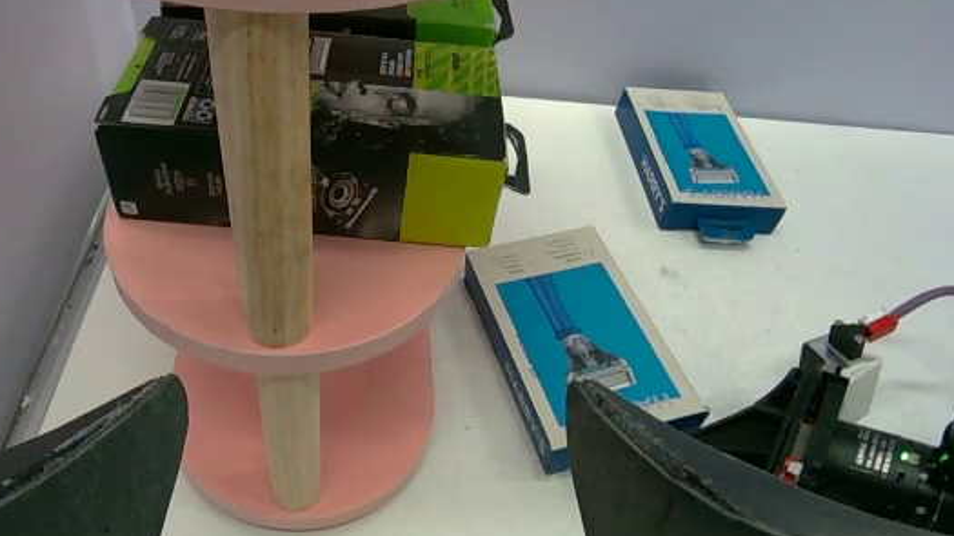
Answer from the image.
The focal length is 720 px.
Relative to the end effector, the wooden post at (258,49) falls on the left.
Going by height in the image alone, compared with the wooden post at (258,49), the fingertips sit lower.
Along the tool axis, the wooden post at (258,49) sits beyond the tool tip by 10.0 cm.
